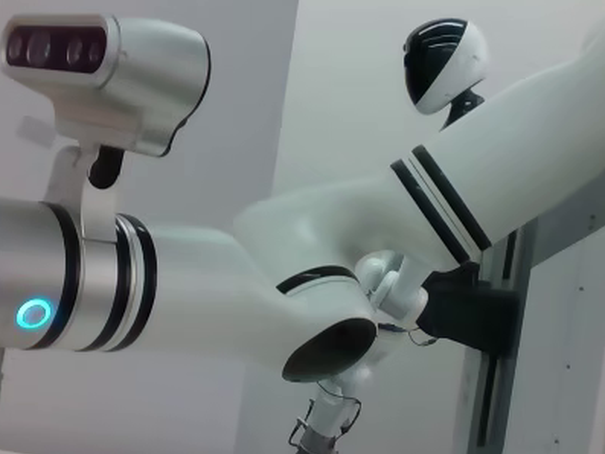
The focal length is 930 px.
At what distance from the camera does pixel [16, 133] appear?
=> 76.0 cm
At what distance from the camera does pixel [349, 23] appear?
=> 247.4 cm
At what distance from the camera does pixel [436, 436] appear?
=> 226.6 cm
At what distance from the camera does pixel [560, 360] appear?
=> 195.8 cm
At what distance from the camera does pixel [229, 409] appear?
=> 79.5 cm
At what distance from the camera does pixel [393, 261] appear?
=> 208.0 cm
